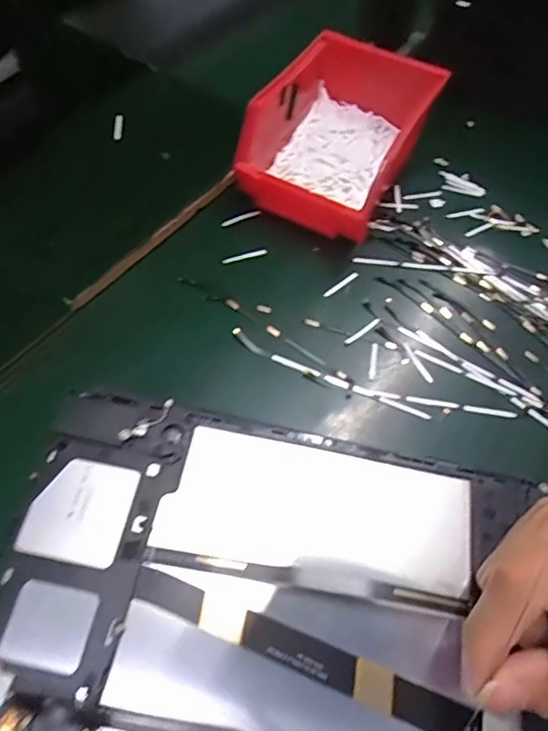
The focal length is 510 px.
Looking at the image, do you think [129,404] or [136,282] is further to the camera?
[136,282]

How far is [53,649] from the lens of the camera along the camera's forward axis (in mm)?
194

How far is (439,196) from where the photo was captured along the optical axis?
409 millimetres

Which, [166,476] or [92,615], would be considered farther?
[166,476]

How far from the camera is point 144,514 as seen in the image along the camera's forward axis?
21.9cm

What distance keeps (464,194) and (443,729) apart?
0.372 metres

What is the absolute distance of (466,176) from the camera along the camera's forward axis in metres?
0.422

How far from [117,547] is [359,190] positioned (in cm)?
29.9

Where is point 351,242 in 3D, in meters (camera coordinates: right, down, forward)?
(0.056, -0.089, 0.365)

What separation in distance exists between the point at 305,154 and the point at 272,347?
0.170 metres

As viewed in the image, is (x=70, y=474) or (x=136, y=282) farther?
(x=136, y=282)

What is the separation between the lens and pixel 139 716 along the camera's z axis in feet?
0.608

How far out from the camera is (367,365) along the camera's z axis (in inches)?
12.69

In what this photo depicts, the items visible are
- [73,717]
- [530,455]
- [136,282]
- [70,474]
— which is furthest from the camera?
[136,282]

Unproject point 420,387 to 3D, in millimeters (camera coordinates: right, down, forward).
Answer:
(92, 14, 318)

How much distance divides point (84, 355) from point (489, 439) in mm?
267

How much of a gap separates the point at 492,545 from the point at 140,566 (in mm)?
149

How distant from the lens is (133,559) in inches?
8.29

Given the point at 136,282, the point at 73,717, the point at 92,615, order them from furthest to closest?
1. the point at 136,282
2. the point at 92,615
3. the point at 73,717

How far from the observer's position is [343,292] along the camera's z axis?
354mm

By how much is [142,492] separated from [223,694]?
0.085m

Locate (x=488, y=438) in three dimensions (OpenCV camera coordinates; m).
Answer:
(0.130, 0.044, 0.306)

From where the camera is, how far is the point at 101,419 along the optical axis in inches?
9.29
